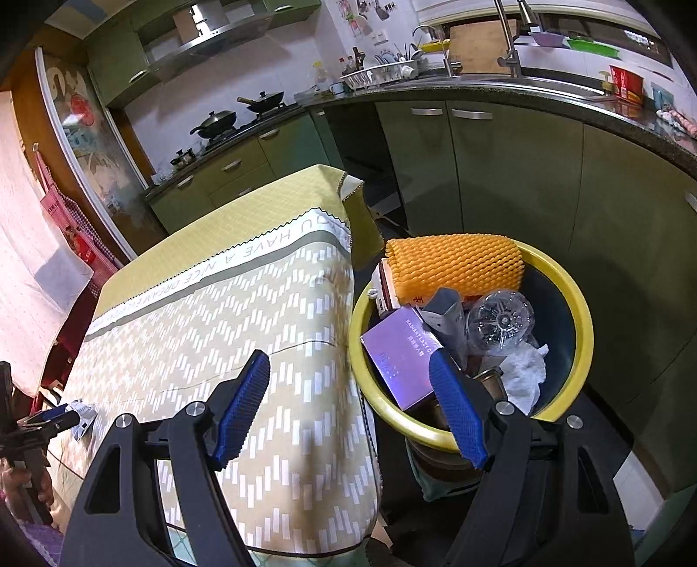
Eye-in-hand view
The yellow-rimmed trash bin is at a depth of 199 mm.
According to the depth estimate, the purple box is 210 mm from the camera.
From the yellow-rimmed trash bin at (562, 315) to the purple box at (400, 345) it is 170 mm.
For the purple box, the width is 51 mm.
